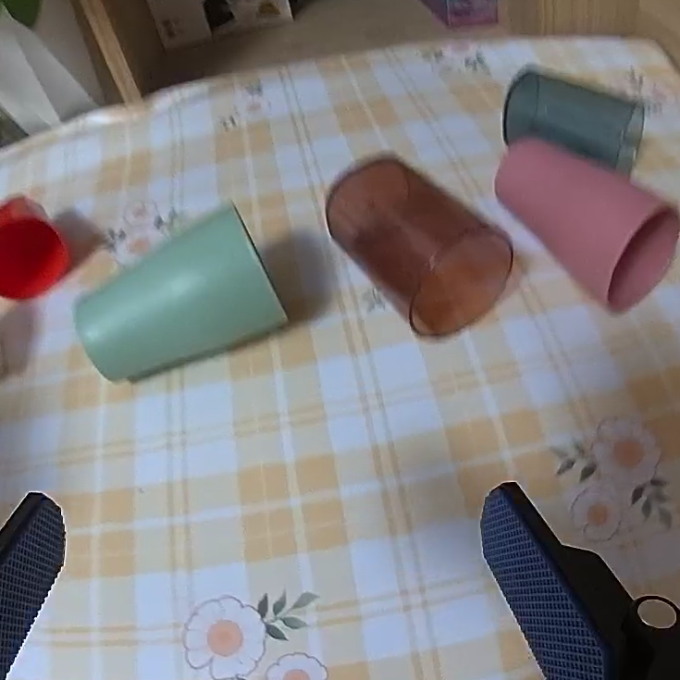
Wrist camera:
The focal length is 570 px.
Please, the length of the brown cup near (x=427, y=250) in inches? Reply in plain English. Roughly 4.3 inches.
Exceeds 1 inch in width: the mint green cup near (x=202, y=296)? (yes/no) yes
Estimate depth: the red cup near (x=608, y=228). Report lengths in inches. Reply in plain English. About 9.9 inches.
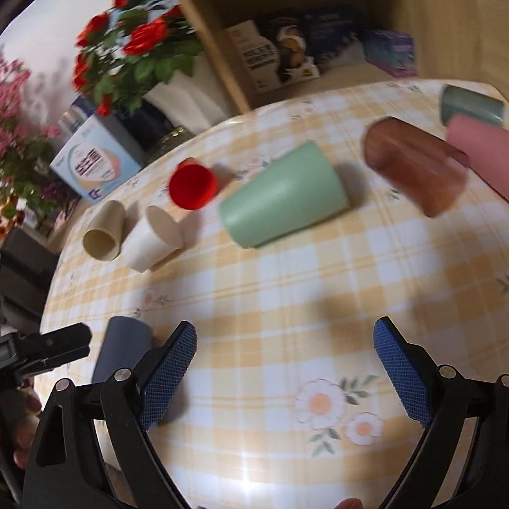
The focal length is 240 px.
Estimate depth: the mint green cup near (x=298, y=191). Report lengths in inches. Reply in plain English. About 7.5 inches.
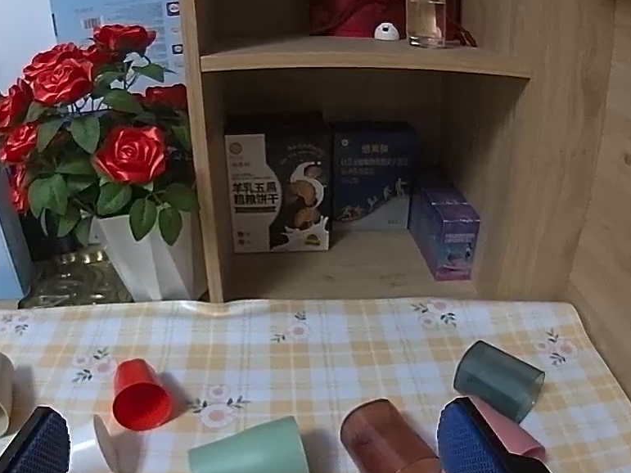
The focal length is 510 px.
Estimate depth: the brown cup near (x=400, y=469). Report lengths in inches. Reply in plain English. About 15.9 inches.
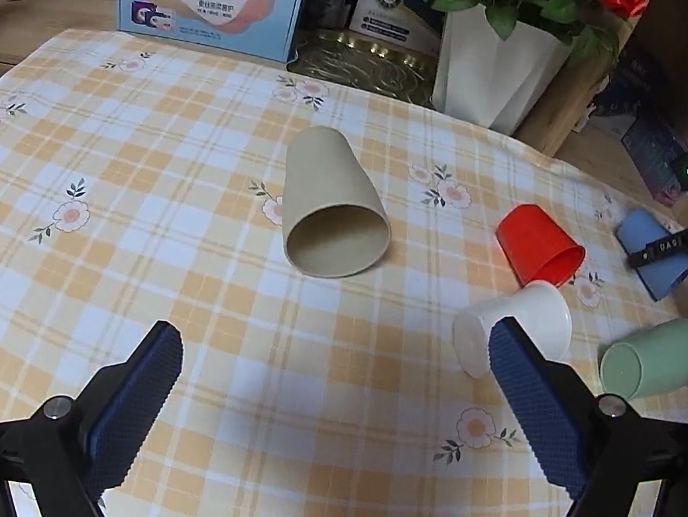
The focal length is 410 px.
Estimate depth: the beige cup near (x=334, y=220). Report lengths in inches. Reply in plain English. About 12.4 inches.
